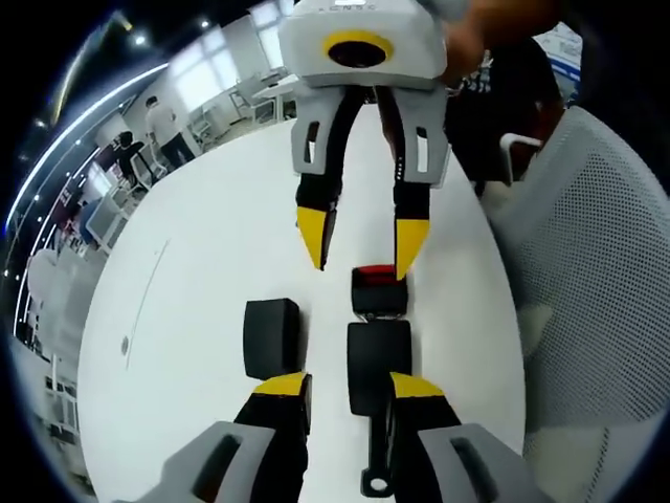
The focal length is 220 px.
nearer of point column 154, row 284 and point column 445, row 280 = Point column 445, row 280
nearer of point column 286, row 390 and point column 177, row 275 = Point column 286, row 390
nearer of point column 188, row 215 and point column 226, row 241 = Point column 226, row 241
